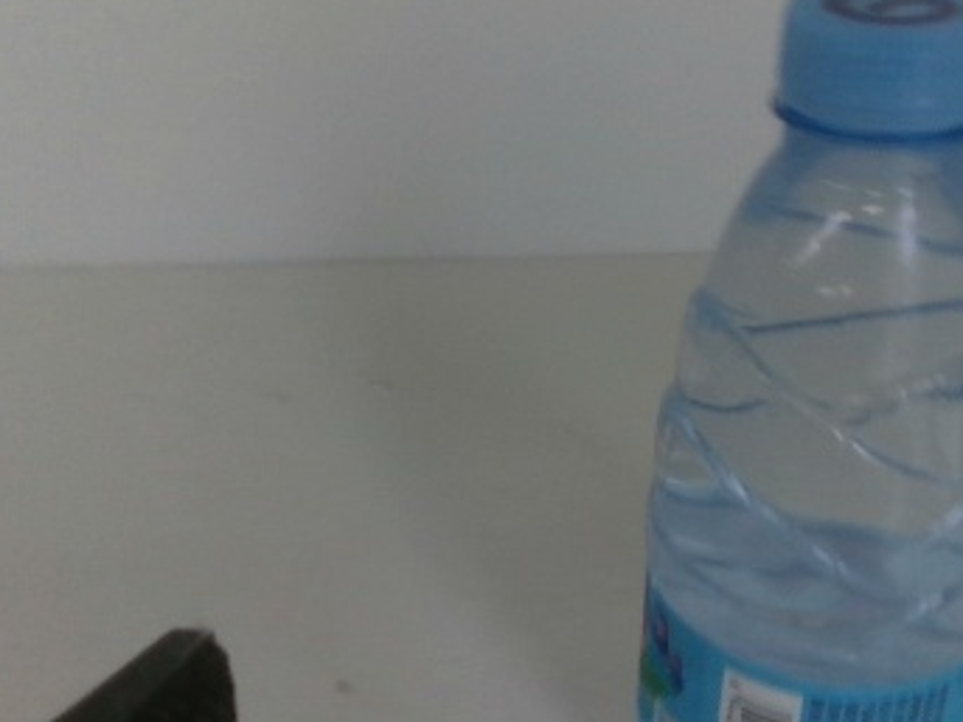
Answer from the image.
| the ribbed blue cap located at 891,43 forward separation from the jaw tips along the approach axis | 0.079 meters |
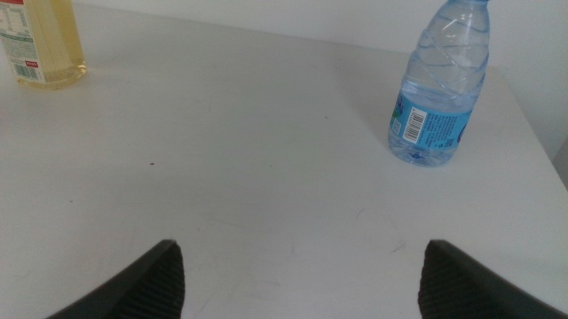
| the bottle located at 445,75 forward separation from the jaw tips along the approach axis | 0.227 meters |
